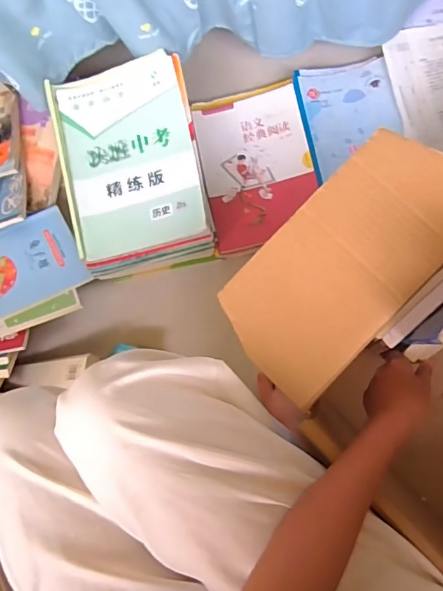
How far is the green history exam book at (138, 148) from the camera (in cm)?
68.0
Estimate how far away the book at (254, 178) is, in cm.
74.8
